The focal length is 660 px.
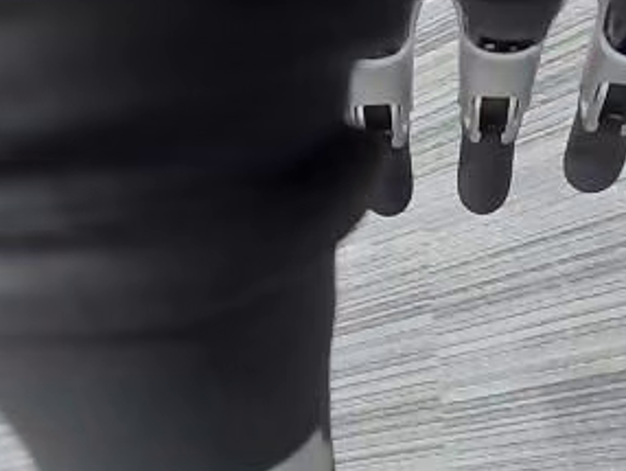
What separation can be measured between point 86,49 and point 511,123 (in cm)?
12.7

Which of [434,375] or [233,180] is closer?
[233,180]

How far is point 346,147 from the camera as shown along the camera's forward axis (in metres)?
0.07

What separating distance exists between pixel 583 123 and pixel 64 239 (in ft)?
0.42

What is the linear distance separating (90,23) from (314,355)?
36 mm

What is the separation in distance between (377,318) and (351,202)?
2.050 feet

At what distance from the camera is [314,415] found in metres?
0.07

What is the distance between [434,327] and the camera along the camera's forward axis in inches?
24.99

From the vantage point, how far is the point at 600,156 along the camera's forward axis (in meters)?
0.16

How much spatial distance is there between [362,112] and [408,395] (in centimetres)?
52.3

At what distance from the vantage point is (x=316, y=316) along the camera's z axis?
6.8cm

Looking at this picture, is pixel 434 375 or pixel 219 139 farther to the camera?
pixel 434 375

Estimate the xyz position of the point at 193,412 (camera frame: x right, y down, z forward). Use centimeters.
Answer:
(-1.1, 1.7, 6.3)

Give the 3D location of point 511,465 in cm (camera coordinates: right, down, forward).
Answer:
(17.2, 19.8, 53.7)

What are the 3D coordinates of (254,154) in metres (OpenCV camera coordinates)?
(-0.005, -0.006, 0.057)

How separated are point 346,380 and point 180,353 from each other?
63.2 cm

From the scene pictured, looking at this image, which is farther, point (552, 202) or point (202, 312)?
point (552, 202)

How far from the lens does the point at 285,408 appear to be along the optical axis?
2.67 inches

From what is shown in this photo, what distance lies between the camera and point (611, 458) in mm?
488

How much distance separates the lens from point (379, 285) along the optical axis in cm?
69.3

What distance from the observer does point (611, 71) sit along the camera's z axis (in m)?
0.13
